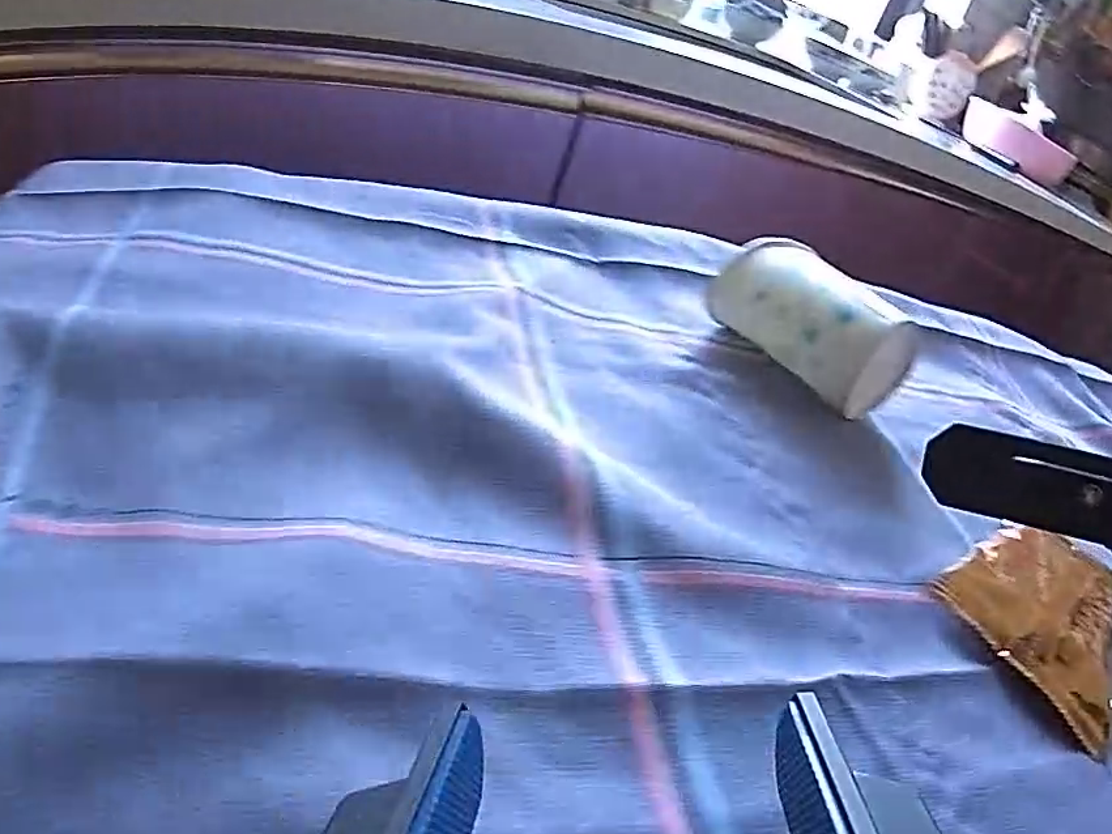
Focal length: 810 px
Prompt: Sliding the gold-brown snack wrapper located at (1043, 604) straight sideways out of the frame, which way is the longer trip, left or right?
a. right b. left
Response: b

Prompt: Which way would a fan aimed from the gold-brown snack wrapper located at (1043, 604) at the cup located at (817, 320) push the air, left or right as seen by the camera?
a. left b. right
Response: a

